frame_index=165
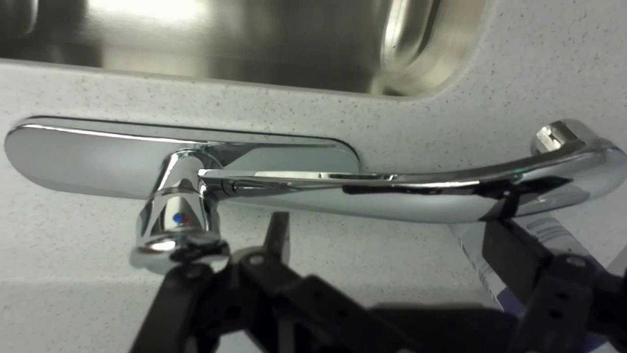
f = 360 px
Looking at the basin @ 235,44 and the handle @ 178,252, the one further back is the basin.
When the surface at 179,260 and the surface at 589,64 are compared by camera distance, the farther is the surface at 589,64.
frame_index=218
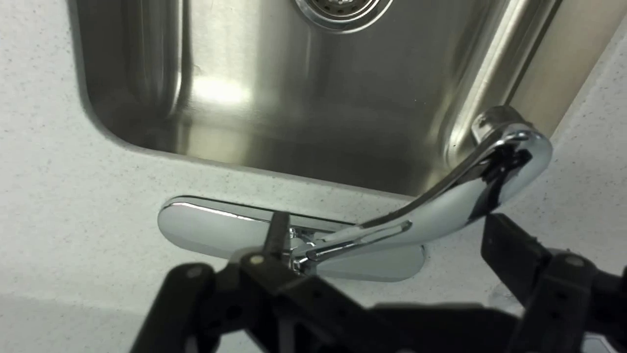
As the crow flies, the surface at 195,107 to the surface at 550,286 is 40.6 cm.
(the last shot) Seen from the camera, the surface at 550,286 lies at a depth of 9.5 cm.
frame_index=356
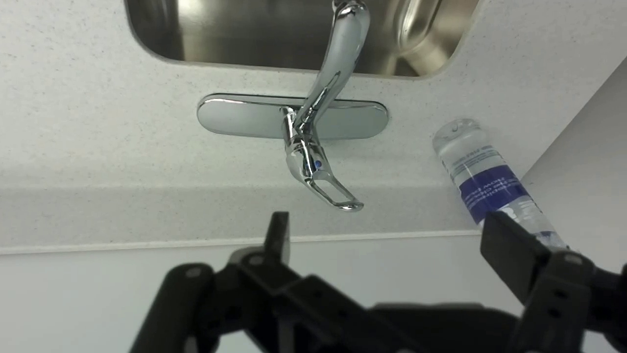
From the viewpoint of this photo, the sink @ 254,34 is 53.4 cm away.
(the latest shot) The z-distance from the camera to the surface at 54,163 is 48.1 cm.
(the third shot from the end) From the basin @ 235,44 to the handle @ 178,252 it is 26.0 cm.
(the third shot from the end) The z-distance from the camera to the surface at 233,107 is 25.5 cm.
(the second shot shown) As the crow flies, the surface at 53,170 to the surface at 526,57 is 45.9 cm.
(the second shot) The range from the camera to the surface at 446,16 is 39.3 cm.
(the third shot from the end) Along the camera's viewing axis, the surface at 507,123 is 28.3 cm out.
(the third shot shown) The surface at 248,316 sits 11.7 cm from the camera.
